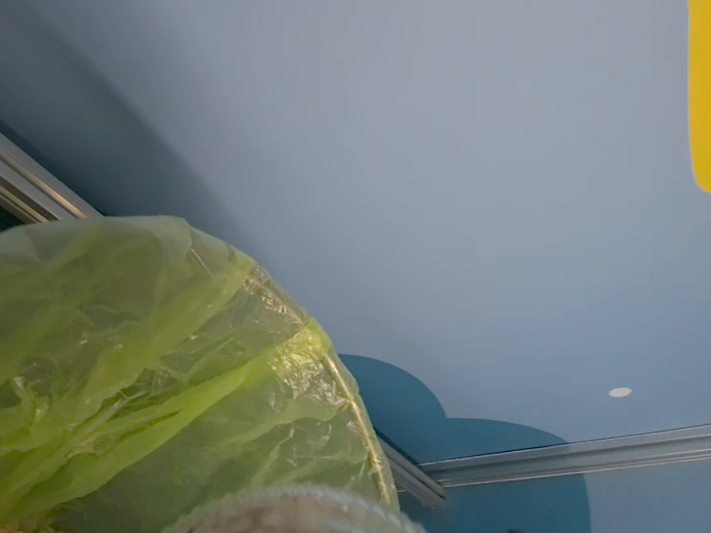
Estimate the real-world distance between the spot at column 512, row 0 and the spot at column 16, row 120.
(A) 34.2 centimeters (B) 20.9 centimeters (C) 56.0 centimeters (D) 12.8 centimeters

(A) 34.2 centimeters

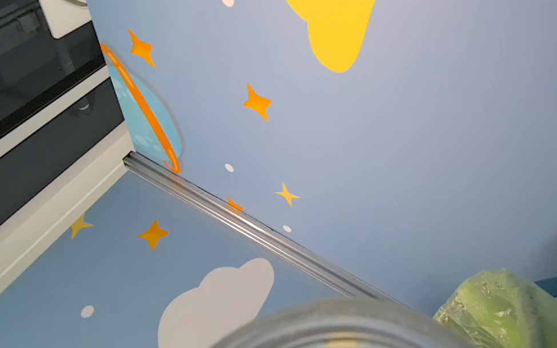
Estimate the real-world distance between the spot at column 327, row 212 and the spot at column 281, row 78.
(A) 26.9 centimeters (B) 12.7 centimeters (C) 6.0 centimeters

(A) 26.9 centimeters

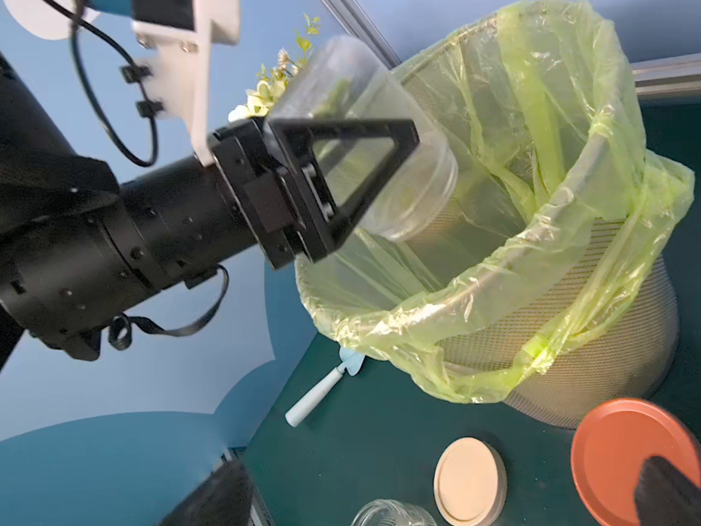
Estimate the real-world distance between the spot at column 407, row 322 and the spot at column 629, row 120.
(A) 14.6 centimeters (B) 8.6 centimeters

(A) 14.6 centimeters

